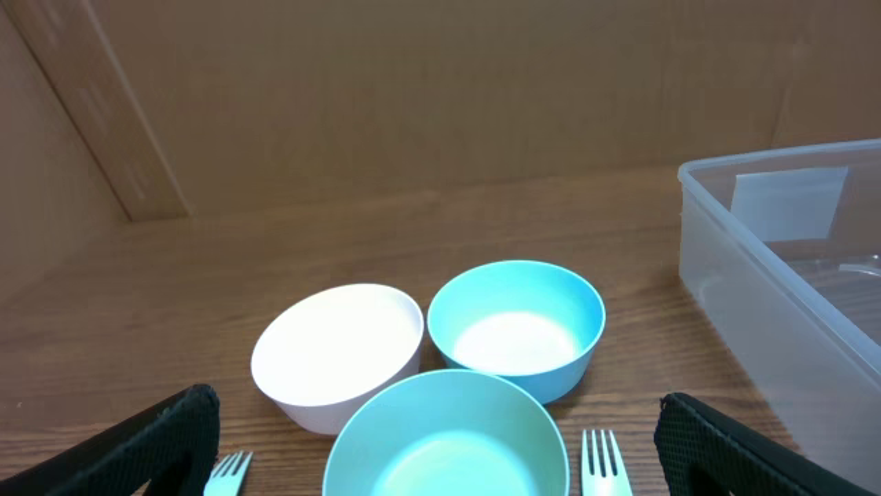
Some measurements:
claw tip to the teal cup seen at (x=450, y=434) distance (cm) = 19.5
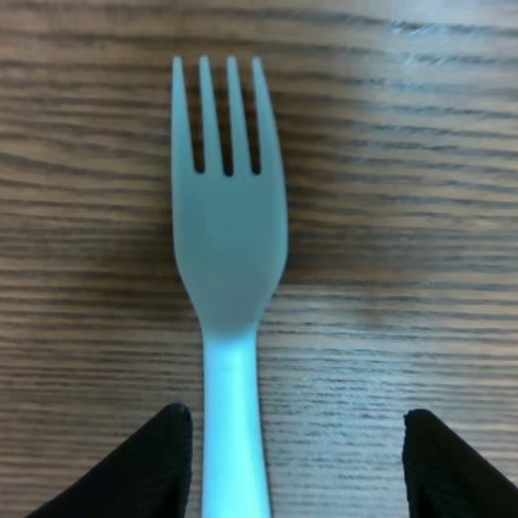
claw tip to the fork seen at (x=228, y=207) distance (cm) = 4.9
